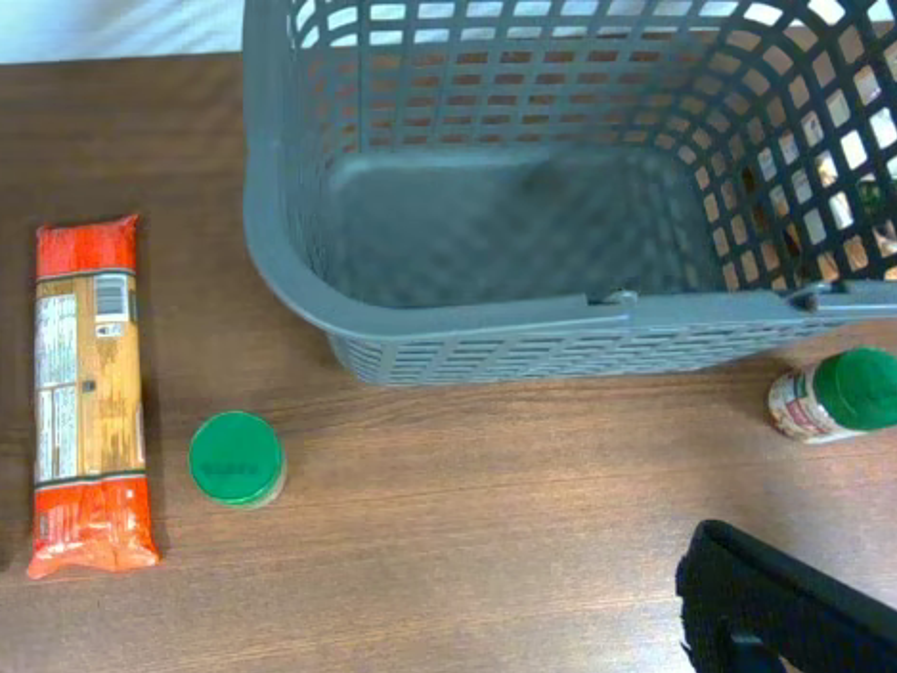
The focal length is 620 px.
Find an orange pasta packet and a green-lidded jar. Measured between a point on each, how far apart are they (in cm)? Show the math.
Orange pasta packet: at (90, 484), depth ≈ 48.7 cm
Green-lidded jar: at (236, 457), depth ≈ 44.5 cm
Gap in the image plane ≈ 12.7 cm
Depth gap = 48.7 − 44.5 = 4.2 cm
Distance = √(gap in the image plane² + depth gap²) = √(12.7² + 4.2²) = 13.4 cm
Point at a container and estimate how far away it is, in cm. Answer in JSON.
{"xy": [605, 188], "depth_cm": 59.7}
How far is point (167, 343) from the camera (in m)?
0.558
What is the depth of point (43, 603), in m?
0.081
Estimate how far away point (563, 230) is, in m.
0.580
